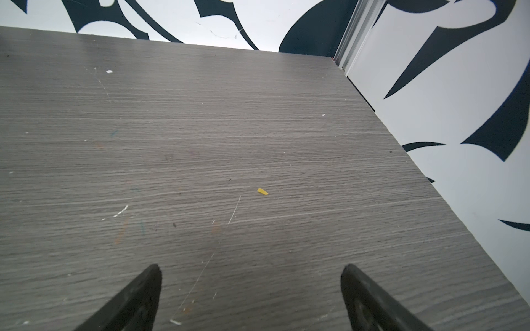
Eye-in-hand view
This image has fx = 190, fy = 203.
From the tips of the fingers, how far forward along the approach axis is the small yellow chip @ [262, 192]? -> 9.2 cm.
How much do the fingers need to go left or right to get in line with the small yellow chip @ [262, 192]? -> 1.2 cm right.
